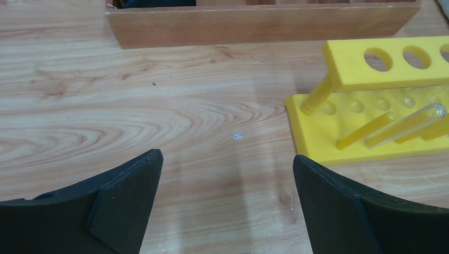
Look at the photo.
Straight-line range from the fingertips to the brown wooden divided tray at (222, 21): 6.3 inches.
